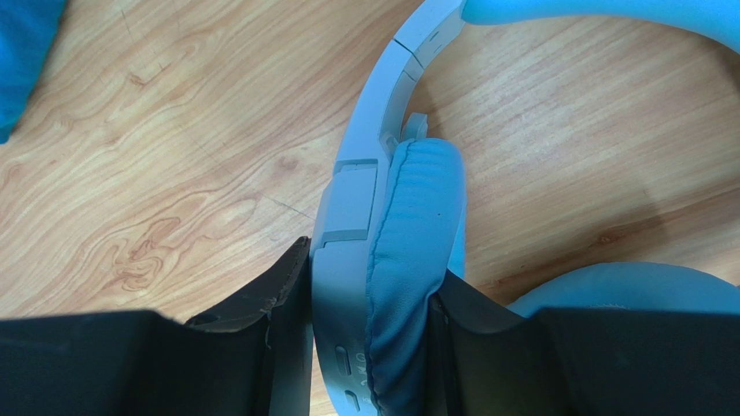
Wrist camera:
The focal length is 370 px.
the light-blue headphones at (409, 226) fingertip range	5 cm.
